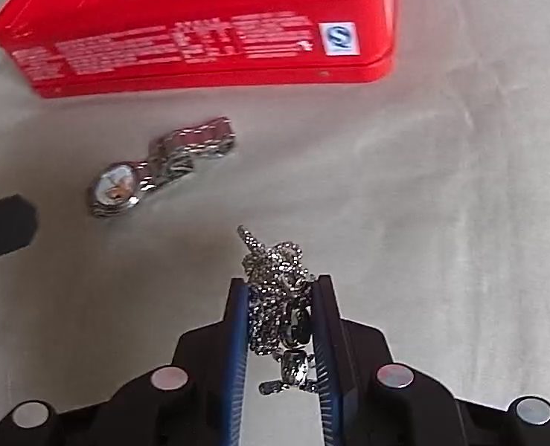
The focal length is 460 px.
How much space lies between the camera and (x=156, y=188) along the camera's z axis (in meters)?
0.220

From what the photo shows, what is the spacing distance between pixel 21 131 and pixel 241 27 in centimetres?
18.0

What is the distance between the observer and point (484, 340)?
149 millimetres

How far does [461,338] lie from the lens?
0.152 meters

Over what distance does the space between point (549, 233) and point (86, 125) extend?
0.254 meters

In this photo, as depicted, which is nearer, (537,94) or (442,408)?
(442,408)

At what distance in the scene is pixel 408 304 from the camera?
164 mm

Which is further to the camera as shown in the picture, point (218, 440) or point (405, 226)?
point (405, 226)

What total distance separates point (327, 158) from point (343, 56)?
0.166ft

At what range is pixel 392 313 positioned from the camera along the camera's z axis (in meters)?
0.164

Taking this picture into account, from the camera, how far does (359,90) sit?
215 mm

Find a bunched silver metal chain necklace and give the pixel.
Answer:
[275,298]

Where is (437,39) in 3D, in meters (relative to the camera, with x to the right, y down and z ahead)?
(0.086, -0.096, 0.217)

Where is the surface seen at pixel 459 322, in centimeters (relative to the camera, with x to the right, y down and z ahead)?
(6.7, 3.8, 15.5)

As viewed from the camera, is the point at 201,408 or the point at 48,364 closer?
the point at 201,408

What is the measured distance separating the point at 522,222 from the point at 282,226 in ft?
0.326

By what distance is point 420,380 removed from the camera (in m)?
0.079

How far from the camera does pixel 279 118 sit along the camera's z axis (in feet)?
0.722
